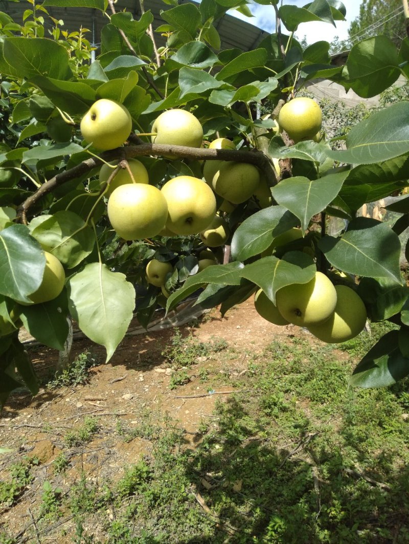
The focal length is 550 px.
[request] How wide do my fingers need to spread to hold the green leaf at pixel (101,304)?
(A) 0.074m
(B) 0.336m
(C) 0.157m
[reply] A
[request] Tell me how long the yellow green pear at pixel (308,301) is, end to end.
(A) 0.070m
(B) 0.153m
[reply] A
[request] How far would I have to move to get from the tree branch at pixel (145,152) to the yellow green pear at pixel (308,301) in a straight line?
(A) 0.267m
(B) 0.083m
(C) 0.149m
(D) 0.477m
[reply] A
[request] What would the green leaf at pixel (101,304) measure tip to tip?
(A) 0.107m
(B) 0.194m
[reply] A
